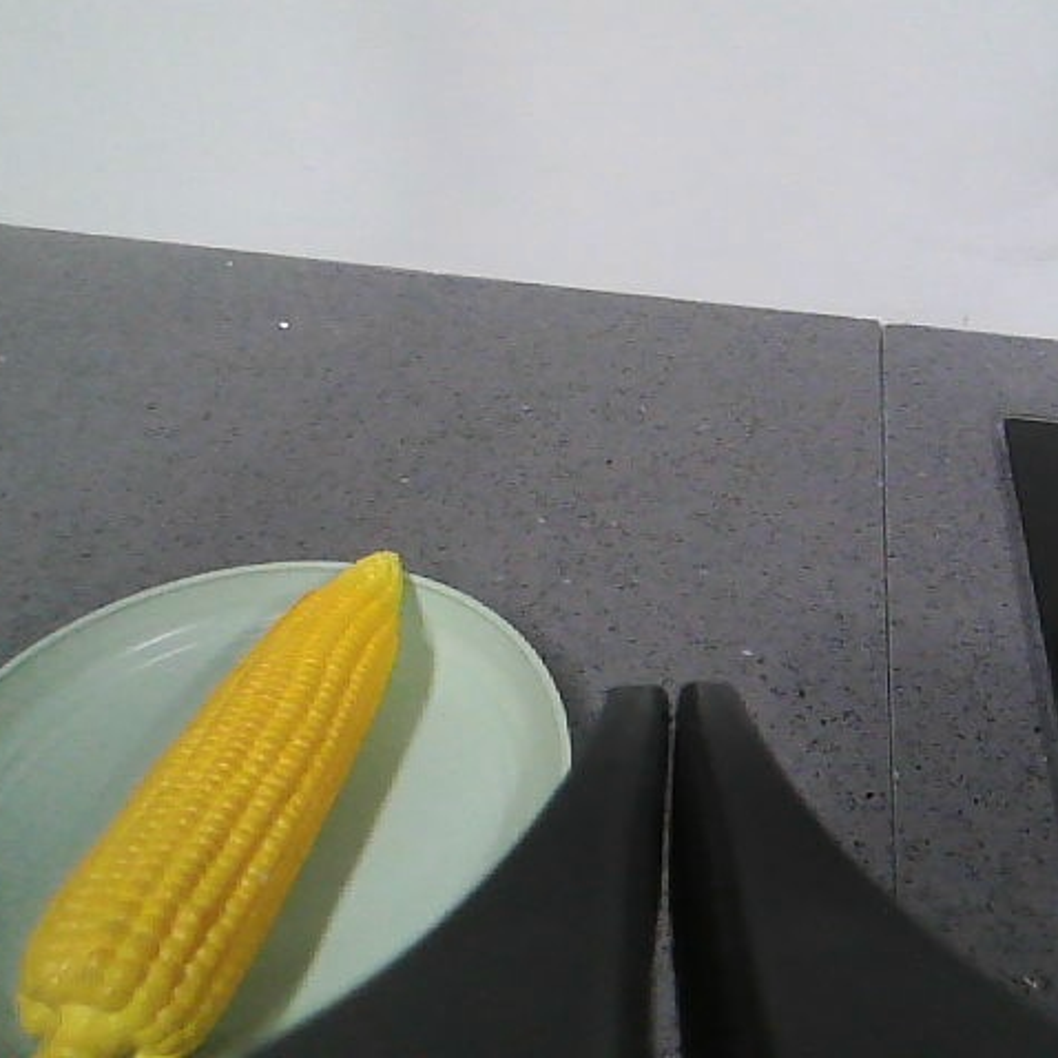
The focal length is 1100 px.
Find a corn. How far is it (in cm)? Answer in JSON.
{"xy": [140, 948], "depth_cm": 25.9}
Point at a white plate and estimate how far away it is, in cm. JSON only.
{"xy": [465, 753], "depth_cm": 36.3}
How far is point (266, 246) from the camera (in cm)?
69.3
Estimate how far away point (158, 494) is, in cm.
48.4
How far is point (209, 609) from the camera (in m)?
0.400
